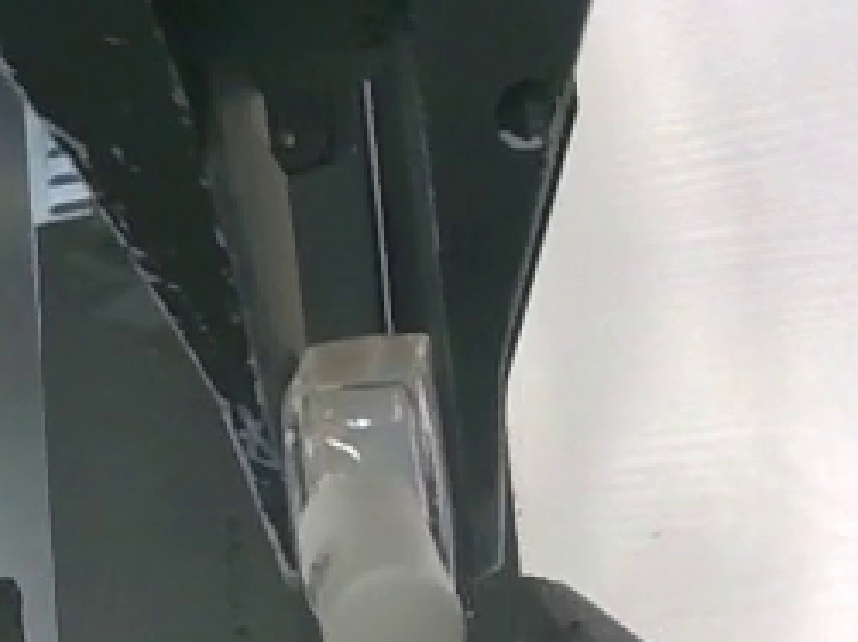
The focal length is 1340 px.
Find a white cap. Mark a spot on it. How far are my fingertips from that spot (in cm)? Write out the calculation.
Where the fingertips would meet: pixel (266, 615), depth ≈ 14.9 cm
White cap: pixel (379, 578), depth ≈ 14.4 cm
Ahead = object depth - fingertip depth = 14.4 - 14.9 = -0.5 cm
Right of the fingertips ≈ 1.2 cm
Down from the fingertips ≈ -0.5 cm
Straight-line distance = √(ahead² + right² + down²) = √((-0.5)² + 1.2² + (-0.5)²) = 1.4 cm
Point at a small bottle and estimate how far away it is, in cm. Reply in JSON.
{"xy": [362, 441], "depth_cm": 17.6}
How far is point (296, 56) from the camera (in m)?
0.18
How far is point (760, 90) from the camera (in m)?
0.43
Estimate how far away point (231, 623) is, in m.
0.46
